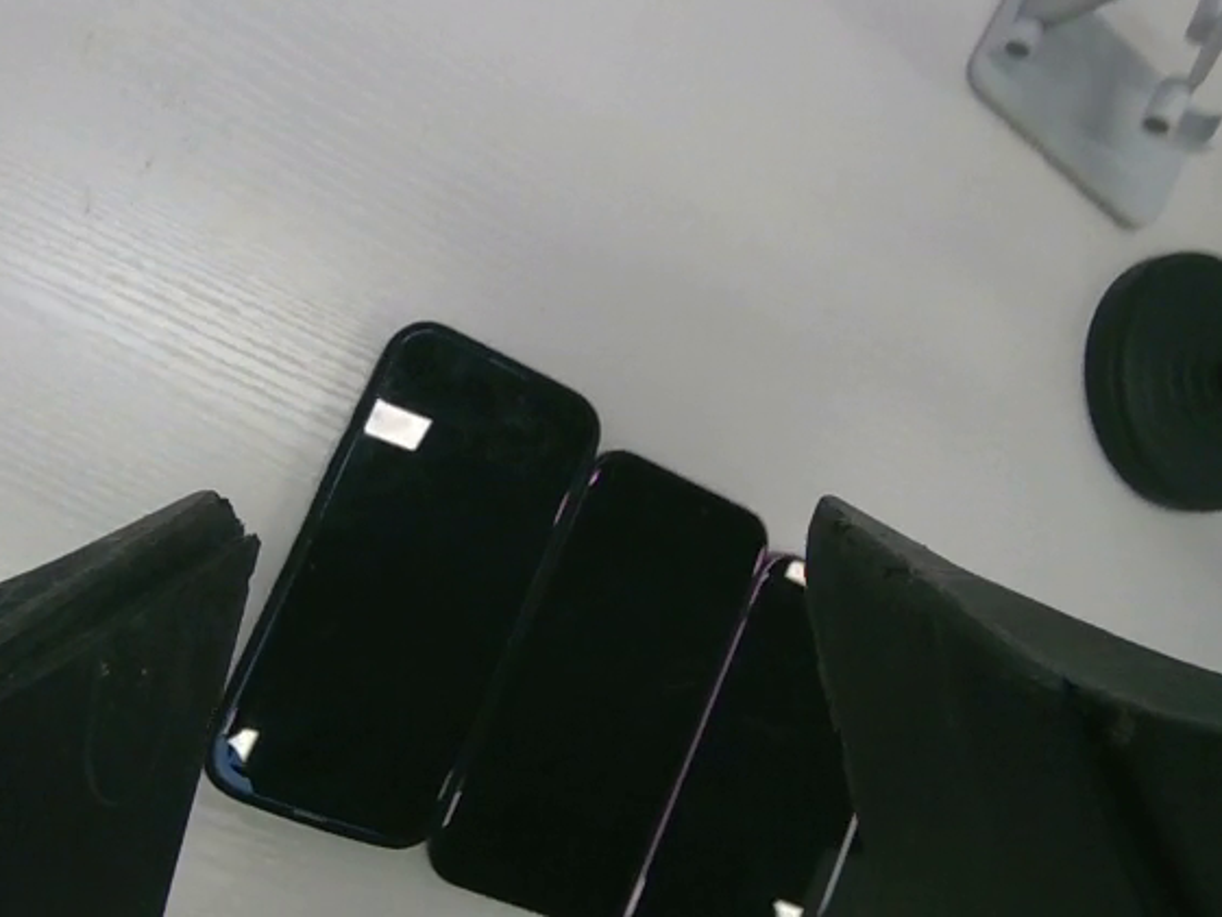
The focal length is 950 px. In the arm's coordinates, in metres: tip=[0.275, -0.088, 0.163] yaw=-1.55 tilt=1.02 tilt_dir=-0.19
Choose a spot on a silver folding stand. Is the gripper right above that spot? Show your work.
Silver folding stand: pixel (1105, 116)
Where the gripper would land: (386, 501)
Offset right in the image ≈ 0.297 m
Offset up in the image ≈ 0.160 m
Image right, in the arm's axes = (cos(yaw), sin(yaw)) = (cos(-1.55), sin(-1.55)) = (0.021, -1.000)
Image up, in the arm's axes = (-sin(yaw), cos(yaw)) = (1.000, 0.021)
Move = offset right · image right + offset up · image up = 0.297 · (0.021, -1.000) + 0.160 · (1.000, 0.021) = (0.166, -0.294) m
Goal = tip + move = (0.275, -0.088) + (0.166, -0.294) = (0.441, -0.382) m
Distance to move = √(0.166² + (-0.294)²) = 0.338 m
Lined up (within 0.02 m)? 0.338 ≥ 0.02, so no
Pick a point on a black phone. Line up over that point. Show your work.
Black phone: pixel (759, 817)
Where the gripper would land: (386, 501)
Offset right in the image ≈ 0.130 m
Offset up in the image ≈ -0.109 m
Image right, in the arm's axes = (cos(yaw), sin(yaw)) = (cos(-1.55), sin(-1.55)) = (0.021, -1.000)
Image up, in the arm's axes = (-sin(yaw), cos(yaw)) = (1.000, 0.021)
Move = offset right · image right + offset up · image up = 0.130 · (0.021, -1.000) + (-0.109) · (1.000, 0.021) = (-0.106, -0.132) m
Goal = tip + move = (0.275, -0.088) + (-0.106, -0.132) = (0.169, -0.220) m
Distance to move = √((-0.106)² + (-0.132)²) = 0.169 m
Already lined up (within 0.02 m)? 0.169 ≥ 0.02, so no
